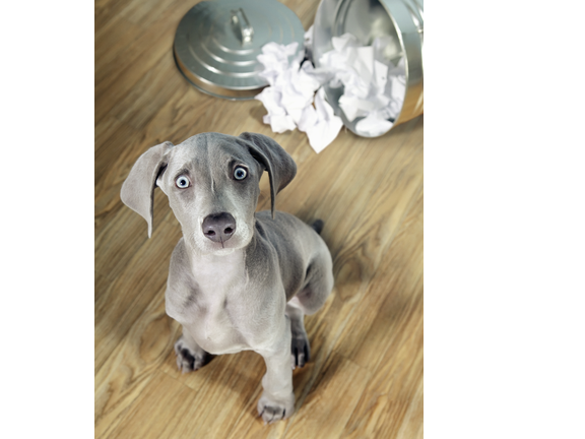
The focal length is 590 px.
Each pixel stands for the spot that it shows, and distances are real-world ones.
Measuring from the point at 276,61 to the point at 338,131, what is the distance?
0.41 metres

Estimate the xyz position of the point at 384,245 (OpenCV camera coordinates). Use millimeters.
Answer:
(352, 99, 2299)

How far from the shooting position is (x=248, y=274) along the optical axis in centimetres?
142

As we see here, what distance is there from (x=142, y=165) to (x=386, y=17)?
1598 mm

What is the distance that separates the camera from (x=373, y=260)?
227 centimetres

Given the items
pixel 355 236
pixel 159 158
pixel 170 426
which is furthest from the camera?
pixel 355 236

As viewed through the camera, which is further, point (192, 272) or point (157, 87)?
point (157, 87)

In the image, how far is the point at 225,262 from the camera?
138cm

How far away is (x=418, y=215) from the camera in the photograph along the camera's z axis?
2366 mm

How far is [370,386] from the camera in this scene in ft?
6.69

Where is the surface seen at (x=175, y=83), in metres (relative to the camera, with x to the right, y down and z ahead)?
(-0.52, -0.60, 2.59)

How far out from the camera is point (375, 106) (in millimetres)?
2500

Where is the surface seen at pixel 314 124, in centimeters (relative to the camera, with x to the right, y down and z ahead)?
(9, -40, 252)

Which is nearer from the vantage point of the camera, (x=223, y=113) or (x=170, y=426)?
(x=170, y=426)

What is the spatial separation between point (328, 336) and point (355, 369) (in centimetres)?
14

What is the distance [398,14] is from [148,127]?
3.59 ft

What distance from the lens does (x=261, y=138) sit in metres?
1.38

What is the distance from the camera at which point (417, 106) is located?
7.55ft

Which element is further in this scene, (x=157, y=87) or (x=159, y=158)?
(x=157, y=87)

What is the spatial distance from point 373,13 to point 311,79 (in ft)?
1.25

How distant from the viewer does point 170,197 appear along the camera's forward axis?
126 cm

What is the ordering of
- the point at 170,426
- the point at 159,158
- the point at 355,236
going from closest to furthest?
the point at 159,158
the point at 170,426
the point at 355,236

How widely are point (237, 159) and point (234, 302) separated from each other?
40 centimetres
